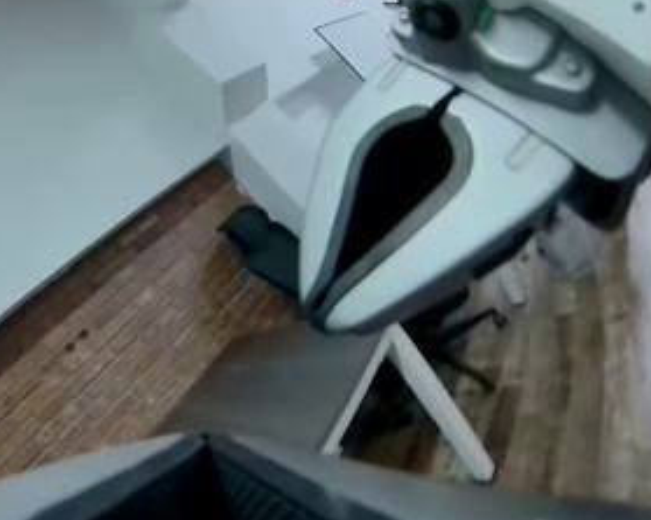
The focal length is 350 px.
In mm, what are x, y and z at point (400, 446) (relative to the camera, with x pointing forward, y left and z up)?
(1393, -333, -734)

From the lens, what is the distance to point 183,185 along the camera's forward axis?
1509mm

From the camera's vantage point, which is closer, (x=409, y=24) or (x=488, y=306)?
(x=409, y=24)

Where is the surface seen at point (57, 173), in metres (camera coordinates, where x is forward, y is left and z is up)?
(1.005, 0.943, 0.333)

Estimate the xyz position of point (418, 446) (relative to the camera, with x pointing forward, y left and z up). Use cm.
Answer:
(135.5, -39.7, -71.0)

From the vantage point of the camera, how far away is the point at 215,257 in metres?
1.509

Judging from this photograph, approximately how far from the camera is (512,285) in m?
1.673

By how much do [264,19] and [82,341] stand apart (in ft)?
7.757

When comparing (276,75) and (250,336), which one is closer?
(250,336)

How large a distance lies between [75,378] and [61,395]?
0.250ft

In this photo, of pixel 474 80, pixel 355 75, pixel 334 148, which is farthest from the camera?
pixel 355 75

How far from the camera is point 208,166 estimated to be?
164.0 centimetres

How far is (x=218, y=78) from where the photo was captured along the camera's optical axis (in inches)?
55.41

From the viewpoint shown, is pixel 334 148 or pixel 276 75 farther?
pixel 276 75

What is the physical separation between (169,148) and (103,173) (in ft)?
1.088

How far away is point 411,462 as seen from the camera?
130.6cm

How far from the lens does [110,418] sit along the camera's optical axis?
3.303 ft

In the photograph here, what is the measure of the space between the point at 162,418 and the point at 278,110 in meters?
1.600

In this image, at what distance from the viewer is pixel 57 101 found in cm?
107.6

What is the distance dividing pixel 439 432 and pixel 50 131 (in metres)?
1.922

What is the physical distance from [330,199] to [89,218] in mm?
1218

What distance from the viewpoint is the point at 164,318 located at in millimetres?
1261

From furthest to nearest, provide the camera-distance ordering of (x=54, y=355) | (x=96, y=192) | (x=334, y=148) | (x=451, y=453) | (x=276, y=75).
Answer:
(x=276, y=75)
(x=451, y=453)
(x=96, y=192)
(x=54, y=355)
(x=334, y=148)
